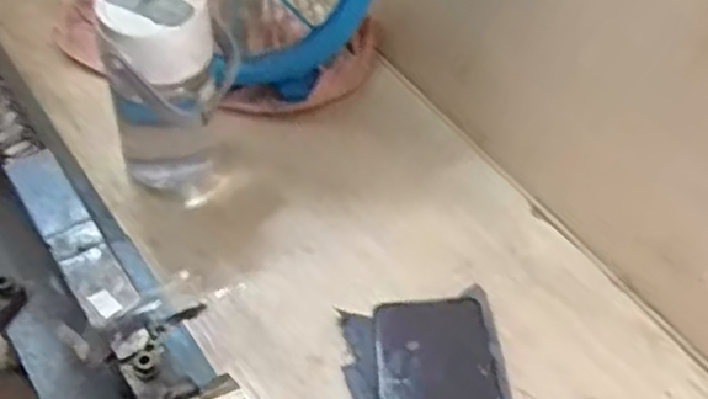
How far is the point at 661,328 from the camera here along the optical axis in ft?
2.02

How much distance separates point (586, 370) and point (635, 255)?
102 millimetres

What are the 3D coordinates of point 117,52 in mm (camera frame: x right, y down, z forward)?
(-164, -101, 562)

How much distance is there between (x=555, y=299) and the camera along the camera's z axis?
2.065 ft

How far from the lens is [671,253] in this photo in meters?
0.61

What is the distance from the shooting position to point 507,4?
674 mm

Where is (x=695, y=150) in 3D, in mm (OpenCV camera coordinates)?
(229, -31, 570)

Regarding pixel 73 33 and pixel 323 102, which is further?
pixel 73 33

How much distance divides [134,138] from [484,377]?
0.34m

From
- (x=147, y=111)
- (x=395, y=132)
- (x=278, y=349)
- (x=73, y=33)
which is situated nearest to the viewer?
(x=278, y=349)

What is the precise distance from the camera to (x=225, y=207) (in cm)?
66.3

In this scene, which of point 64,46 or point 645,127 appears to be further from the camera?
point 64,46

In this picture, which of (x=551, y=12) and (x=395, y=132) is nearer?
(x=551, y=12)

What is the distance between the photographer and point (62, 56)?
803mm

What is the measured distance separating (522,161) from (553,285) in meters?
0.12

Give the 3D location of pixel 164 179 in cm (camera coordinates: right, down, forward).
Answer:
(-15.7, -1.6, 66.5)

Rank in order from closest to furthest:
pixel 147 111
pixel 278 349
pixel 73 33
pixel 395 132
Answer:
1. pixel 278 349
2. pixel 147 111
3. pixel 395 132
4. pixel 73 33

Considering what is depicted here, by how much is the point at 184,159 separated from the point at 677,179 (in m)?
0.38

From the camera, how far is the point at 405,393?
21.37 inches

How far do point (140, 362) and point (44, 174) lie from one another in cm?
13.0

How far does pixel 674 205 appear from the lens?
596mm

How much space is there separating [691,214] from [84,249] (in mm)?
415

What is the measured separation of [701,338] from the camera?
0.60 m
